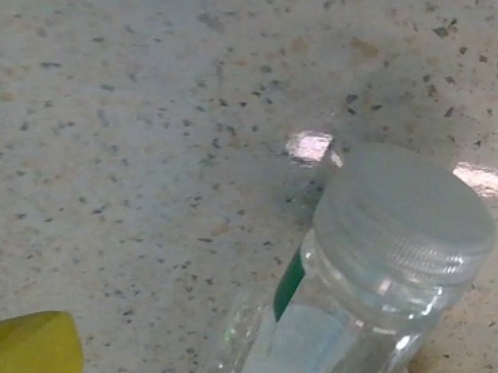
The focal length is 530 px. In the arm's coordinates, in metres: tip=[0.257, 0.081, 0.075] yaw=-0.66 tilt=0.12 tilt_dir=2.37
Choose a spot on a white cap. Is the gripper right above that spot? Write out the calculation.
White cap: pixel (399, 223)
Going straight down, the gripper lands at: (344, 252)
Offset right in the picture ~ 0.011 m
Offset up in the picture ~ 0.006 m
Picture right, in the arm's axes = (cos(yaw), sin(yaw)) = (cos(-0.66), sin(-0.66)) = (0.790, -0.613)
Picture up, in the arm's axes = (-sin(yaw), cos(yaw)) = (0.613, 0.790)
Move = offset right * picture right + offset up * picture up = 0.011 * (0.790, -0.613) + 0.006 * (0.613, 0.790) = (0.012, -0.002) m
Target = tip + move = (0.257, 0.081) + (0.012, -0.002) = (0.269, 0.079) m
Distance to move = sqrt(0.012**2 + (-0.002)**2) = 0.012 m
Lined up (within 0.02 m)? 0.012 < 0.02, so yes
